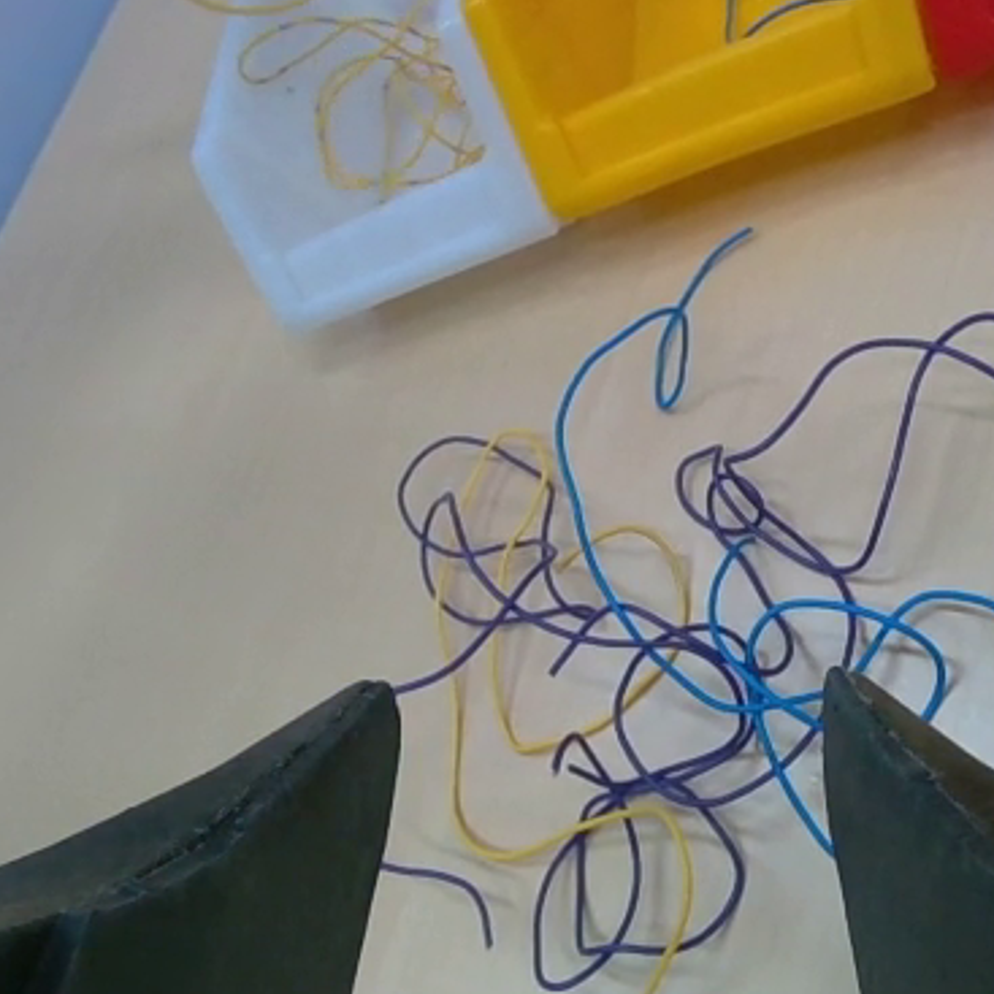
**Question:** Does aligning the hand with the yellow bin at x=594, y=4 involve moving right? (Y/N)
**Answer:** N.

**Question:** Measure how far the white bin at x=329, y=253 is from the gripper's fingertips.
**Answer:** Around 0.275 m to the white bin at x=329, y=253.

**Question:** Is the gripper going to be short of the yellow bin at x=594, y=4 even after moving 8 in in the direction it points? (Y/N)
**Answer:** Y.

